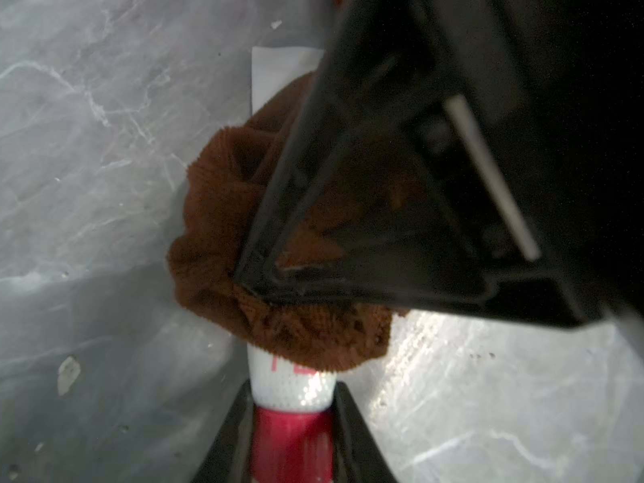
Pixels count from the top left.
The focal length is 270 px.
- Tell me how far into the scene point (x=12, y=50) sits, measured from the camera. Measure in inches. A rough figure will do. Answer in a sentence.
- The distance between the lens and point (x=12, y=50) is 5 in.
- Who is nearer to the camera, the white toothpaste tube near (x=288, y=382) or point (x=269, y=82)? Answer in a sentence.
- When the white toothpaste tube near (x=288, y=382) and point (x=269, y=82) are compared by distance to the camera, the closer is the white toothpaste tube near (x=288, y=382).
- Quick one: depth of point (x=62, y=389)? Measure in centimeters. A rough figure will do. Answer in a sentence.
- From the viewpoint of this photo, point (x=62, y=389) is 10 cm away.
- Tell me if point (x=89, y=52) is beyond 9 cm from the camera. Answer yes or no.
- yes
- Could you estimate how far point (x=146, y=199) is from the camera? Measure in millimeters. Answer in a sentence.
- The range from the camera to point (x=146, y=199) is 117 mm.
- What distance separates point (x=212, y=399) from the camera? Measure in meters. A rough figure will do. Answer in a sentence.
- Measured from the camera, point (x=212, y=399) is 0.10 m away.
